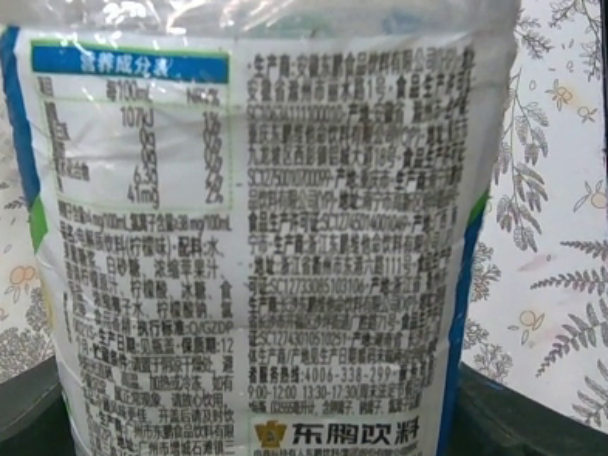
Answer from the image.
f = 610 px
The image puts the spot at pixel (59, 169) at a depth of 6.6 cm.
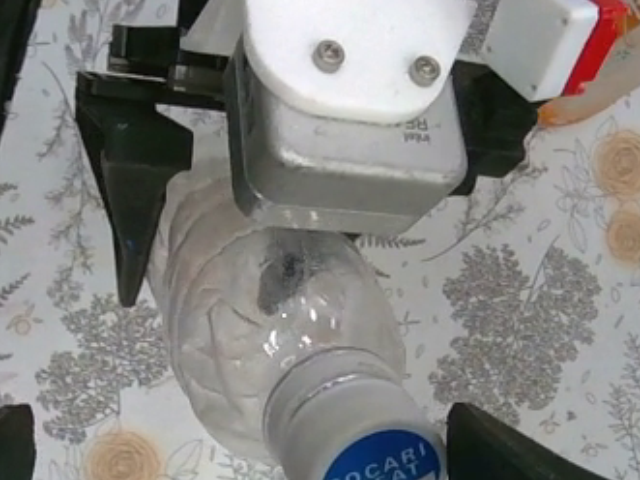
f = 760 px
The image puts the spot at pixel (608, 167) at a depth of 45.3 cm.
